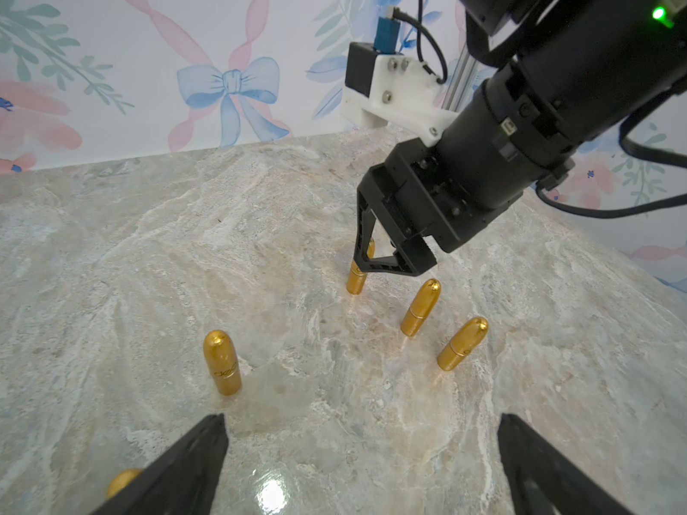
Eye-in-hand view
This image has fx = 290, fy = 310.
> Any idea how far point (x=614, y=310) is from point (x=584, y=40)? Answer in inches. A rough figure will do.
It comes to 16 in.
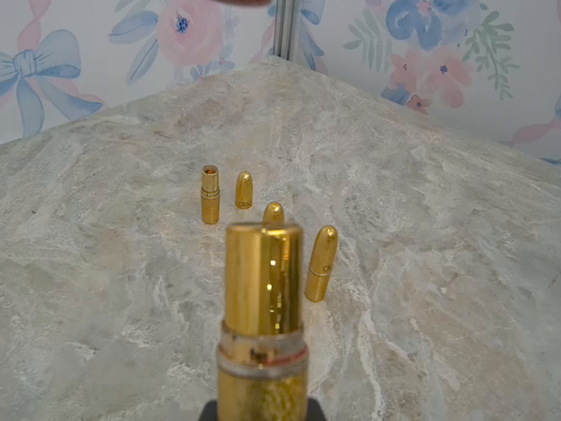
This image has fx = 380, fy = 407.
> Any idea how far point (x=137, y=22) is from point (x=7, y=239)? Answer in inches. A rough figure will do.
It comes to 14 in.
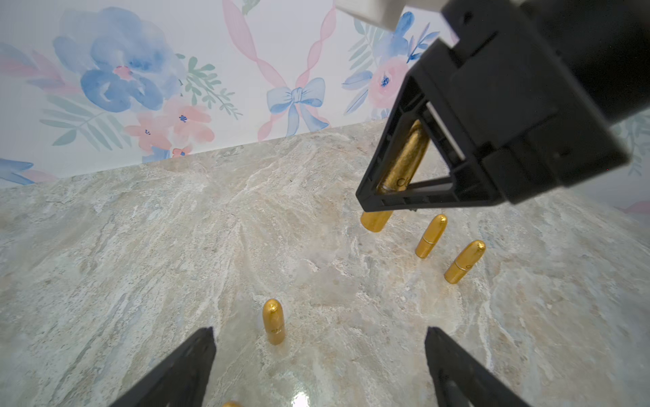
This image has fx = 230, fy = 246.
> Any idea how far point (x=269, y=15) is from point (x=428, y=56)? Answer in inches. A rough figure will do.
It comes to 17 in.
